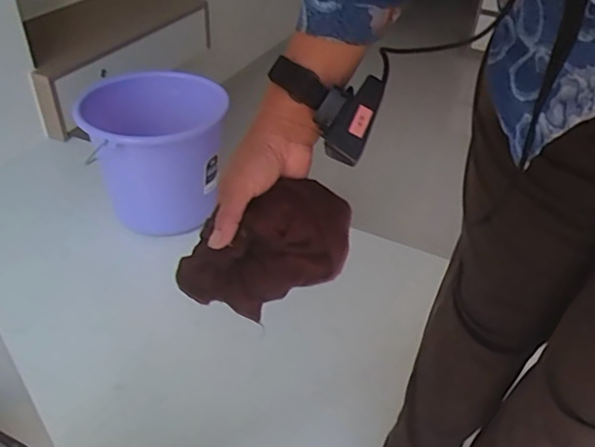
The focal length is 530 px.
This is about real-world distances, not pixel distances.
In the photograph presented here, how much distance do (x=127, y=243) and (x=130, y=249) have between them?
0.02 metres

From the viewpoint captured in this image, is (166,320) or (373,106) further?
(166,320)

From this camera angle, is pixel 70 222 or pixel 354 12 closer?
pixel 354 12

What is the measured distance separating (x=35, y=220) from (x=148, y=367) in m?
0.46

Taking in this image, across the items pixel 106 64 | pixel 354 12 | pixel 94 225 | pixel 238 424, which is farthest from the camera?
pixel 106 64

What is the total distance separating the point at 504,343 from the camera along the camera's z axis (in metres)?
0.61

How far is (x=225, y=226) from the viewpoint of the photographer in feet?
1.47

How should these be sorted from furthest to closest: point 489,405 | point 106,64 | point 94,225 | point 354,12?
point 106,64 → point 94,225 → point 489,405 → point 354,12

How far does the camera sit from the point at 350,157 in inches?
17.07

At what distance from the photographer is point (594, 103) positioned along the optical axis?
373 mm

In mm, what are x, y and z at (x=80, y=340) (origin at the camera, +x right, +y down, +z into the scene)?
(-498, 268, 1208)

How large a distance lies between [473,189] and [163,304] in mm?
952

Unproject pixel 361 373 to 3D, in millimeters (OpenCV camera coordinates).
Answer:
(130, 303, 1063)

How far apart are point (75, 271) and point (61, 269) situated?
1.18 inches

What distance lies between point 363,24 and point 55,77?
1.76m

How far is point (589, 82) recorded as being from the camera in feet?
1.25

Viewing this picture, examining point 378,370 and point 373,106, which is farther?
point 378,370

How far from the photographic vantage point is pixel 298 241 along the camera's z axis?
468mm

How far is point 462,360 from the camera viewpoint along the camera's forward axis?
680 millimetres

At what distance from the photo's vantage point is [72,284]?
4.092 ft

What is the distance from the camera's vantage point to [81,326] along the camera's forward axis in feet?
4.03

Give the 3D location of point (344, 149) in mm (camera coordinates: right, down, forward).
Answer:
(38, -61, 430)

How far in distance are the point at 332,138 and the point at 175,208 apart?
1.05m
